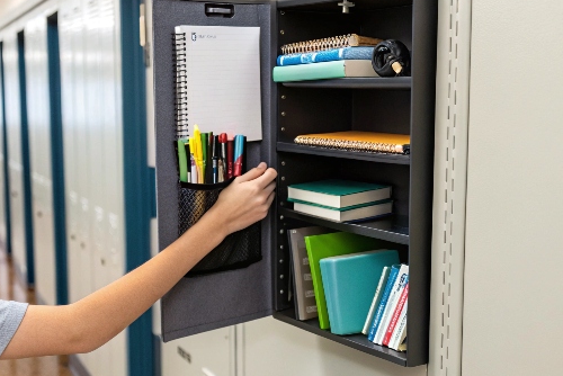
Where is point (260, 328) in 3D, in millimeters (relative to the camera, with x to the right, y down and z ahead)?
(-64, 432, 2165)

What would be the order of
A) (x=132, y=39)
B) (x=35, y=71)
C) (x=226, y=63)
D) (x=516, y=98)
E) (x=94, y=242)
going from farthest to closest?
(x=35, y=71) > (x=94, y=242) > (x=132, y=39) > (x=226, y=63) > (x=516, y=98)

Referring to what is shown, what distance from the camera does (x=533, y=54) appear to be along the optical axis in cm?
122

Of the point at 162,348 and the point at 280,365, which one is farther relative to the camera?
the point at 162,348

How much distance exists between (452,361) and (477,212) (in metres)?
0.32

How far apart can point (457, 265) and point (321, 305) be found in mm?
372

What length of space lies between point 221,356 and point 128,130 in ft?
4.08

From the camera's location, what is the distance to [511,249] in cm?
129

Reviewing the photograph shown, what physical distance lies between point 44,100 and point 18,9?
3.63ft

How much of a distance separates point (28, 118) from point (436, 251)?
524cm

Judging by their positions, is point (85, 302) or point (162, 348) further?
point (162, 348)

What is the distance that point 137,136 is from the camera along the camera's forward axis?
3.26 m

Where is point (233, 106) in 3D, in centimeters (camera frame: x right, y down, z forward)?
(-11, -19, 163)

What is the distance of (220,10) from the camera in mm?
1615

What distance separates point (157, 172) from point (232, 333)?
954 mm

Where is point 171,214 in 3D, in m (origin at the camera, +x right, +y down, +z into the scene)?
(-0.25, 0.06, 1.60)

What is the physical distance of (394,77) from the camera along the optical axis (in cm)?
142

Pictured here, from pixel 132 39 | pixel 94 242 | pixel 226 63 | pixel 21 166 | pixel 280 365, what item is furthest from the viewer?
pixel 21 166

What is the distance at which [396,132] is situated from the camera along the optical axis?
67.6 inches

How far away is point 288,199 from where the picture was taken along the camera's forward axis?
1.71m

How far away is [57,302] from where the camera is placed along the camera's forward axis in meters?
4.99

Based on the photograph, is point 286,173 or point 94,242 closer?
point 286,173

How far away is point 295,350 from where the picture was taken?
198 centimetres
